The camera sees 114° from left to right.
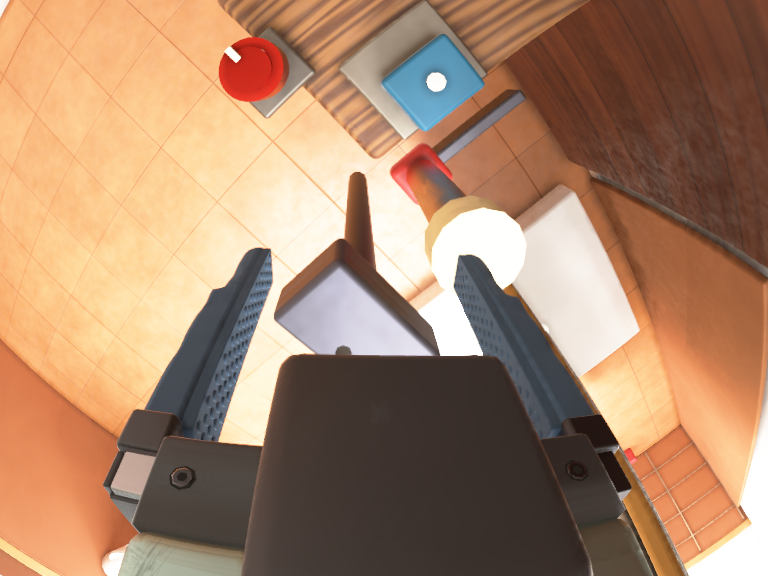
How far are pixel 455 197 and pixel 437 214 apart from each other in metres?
0.042

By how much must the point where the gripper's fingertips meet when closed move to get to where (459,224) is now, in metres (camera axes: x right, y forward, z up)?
(0.048, 0.032, 0.025)

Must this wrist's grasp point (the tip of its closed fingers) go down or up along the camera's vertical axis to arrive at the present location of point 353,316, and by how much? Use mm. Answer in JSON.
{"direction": "down", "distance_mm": 26}

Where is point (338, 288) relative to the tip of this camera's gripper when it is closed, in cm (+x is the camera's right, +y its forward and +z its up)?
(-1.8, 5.1, -0.9)

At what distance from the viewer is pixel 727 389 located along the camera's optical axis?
1162 millimetres

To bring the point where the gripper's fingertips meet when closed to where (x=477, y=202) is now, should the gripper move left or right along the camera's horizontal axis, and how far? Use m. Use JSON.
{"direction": "right", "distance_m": 0.060}

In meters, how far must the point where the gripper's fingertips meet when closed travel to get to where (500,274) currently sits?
0.090

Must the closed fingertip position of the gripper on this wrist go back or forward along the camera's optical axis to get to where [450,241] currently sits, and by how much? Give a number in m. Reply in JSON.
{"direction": "forward", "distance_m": 0.036}

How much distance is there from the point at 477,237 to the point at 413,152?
205mm

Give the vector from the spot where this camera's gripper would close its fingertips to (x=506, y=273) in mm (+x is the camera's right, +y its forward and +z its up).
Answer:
(79, 48, 0)

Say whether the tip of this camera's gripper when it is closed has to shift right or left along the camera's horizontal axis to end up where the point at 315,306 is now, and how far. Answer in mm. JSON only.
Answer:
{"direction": "left", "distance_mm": 32}

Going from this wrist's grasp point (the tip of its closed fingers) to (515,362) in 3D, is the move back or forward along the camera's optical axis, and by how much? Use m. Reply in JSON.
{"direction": "back", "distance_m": 0.064}

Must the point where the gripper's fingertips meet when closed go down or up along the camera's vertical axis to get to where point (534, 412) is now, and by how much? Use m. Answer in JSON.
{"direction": "down", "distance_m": 0.041}

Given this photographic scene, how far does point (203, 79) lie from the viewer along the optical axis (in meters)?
1.168

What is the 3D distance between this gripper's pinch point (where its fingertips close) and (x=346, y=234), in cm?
21.4

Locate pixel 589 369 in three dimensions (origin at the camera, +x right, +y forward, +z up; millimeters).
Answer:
(1087, 1815, -431)

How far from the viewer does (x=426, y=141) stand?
135.3 centimetres

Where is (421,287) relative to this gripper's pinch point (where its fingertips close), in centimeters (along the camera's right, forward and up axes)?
(16.9, 148.4, -0.7)

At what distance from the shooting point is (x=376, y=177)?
1.410 metres
